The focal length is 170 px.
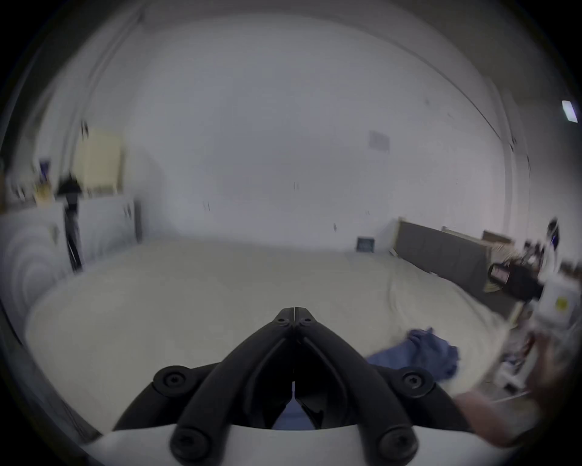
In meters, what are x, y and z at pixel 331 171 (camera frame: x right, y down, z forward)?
(0.303, -0.464, 1.225)

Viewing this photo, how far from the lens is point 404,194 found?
1352 millimetres

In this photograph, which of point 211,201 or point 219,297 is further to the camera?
point 211,201

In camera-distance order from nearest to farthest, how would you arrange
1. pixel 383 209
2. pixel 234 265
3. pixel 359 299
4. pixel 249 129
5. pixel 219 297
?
pixel 219 297 → pixel 359 299 → pixel 234 265 → pixel 249 129 → pixel 383 209

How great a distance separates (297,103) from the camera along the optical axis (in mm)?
1079

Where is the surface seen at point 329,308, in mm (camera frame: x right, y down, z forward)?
(135, 269, 571)

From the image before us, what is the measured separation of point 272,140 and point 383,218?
1.107m

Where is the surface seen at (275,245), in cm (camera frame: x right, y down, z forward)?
(-11.7, 9.2, 128.0)

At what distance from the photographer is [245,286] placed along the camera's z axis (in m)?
0.637

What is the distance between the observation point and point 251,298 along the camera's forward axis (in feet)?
1.864

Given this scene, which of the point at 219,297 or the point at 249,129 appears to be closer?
the point at 219,297

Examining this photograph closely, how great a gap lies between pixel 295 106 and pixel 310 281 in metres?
1.223

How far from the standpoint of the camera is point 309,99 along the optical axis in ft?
3.552

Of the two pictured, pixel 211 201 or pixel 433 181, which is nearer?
pixel 211 201

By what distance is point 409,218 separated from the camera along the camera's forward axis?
1411 millimetres

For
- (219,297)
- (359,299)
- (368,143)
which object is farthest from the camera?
(368,143)

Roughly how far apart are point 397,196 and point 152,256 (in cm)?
185.4

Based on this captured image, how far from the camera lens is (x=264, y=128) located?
1.092 metres

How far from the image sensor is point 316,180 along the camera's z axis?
4.011 ft

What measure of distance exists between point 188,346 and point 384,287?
0.824 metres

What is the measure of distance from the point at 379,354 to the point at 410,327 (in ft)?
0.672

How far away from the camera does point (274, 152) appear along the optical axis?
1.141 meters

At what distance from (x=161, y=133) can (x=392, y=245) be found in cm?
219.2
